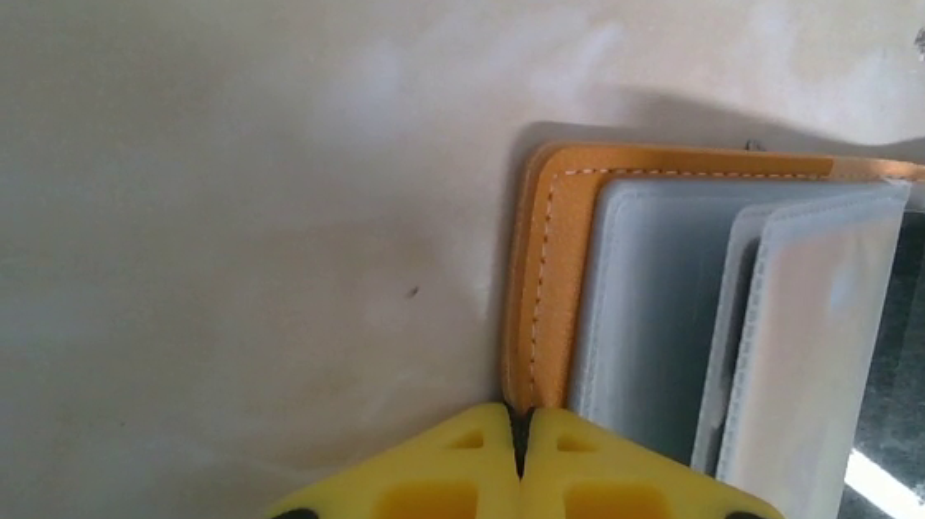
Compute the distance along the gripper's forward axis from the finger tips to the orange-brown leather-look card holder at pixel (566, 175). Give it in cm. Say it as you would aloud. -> one centimetre
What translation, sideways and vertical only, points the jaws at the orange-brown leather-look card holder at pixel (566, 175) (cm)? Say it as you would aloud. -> right one centimetre; up four centimetres
